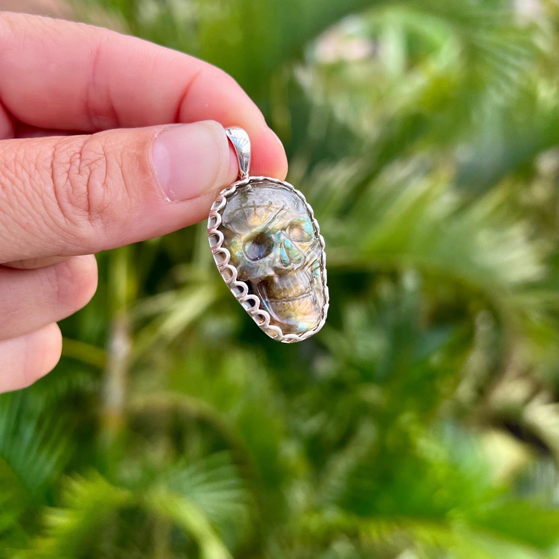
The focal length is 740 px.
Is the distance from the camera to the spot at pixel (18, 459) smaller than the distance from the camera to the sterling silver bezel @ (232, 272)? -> no
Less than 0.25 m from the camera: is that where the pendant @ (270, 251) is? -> yes
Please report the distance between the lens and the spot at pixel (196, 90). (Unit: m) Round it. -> about 0.14 m
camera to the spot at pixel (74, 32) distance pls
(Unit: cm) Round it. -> about 14 cm
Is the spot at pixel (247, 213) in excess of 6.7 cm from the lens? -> yes
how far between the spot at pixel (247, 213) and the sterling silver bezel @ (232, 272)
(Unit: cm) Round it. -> about 1 cm
